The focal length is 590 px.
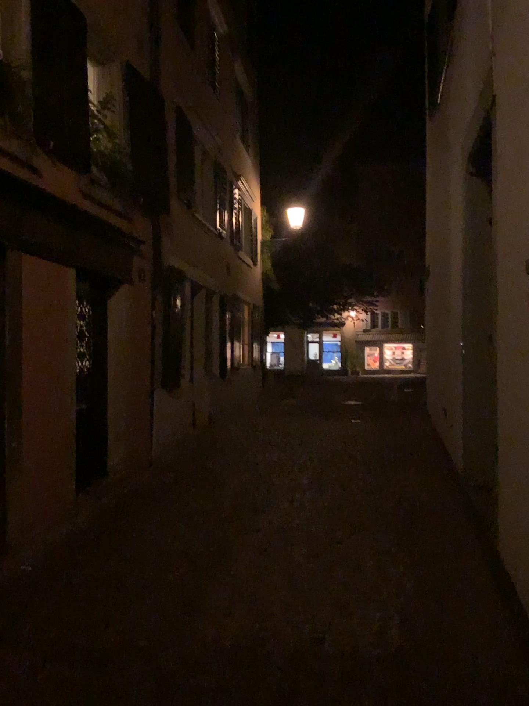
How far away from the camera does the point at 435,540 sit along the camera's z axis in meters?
4.25

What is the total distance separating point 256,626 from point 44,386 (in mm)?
2407

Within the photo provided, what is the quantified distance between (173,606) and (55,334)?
91.0 inches

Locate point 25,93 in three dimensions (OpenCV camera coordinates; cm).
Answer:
(-157, -166, 388)

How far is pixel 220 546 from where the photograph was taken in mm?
4316

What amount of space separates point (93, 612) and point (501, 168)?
3459 millimetres

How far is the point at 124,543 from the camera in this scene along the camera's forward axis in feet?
14.3

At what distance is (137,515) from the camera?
496 centimetres

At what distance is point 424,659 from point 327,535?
1.70 m

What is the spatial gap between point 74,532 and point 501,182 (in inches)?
152

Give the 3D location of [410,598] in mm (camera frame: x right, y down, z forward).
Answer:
(848, 1458, 3393)

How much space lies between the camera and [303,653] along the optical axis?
288 cm

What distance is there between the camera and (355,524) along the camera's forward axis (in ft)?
15.3

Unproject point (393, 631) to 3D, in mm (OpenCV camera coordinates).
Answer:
(676, 1481, 3047)

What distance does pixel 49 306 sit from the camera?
179 inches

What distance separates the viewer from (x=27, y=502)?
4.23m

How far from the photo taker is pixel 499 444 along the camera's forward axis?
351 cm
